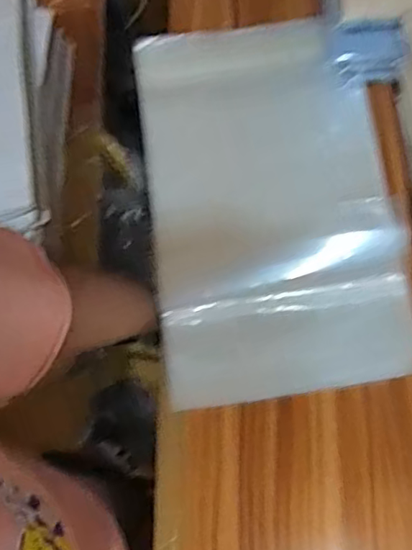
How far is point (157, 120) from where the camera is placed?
63.6 centimetres

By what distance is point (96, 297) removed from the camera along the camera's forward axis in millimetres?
446

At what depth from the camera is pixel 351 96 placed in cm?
59.0

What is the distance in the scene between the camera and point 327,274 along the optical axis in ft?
1.66

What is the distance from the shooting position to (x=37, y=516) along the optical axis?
0.24m

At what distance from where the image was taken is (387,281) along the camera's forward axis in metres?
0.50

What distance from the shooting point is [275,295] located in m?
0.51

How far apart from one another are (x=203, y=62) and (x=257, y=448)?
41.5 cm

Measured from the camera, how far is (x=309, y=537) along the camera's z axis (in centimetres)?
42.9

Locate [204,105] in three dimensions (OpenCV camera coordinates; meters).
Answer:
(0.006, -0.171, 0.634)

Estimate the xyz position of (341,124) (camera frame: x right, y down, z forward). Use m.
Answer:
(0.145, -0.148, 0.585)

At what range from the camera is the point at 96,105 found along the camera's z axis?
662 mm

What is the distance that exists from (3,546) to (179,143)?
48.6 centimetres

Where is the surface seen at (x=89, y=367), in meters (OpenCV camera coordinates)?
(-0.102, 0.090, 0.516)
